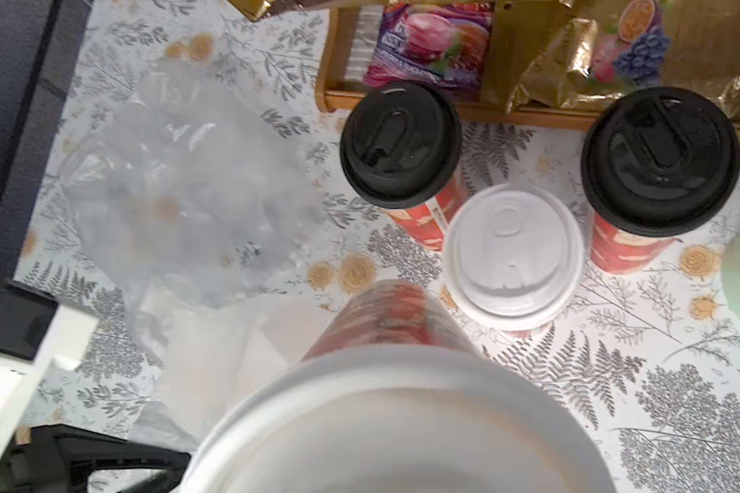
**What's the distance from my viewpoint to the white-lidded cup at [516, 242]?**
It's 12.7 in away.

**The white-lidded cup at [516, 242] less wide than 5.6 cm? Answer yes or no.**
No

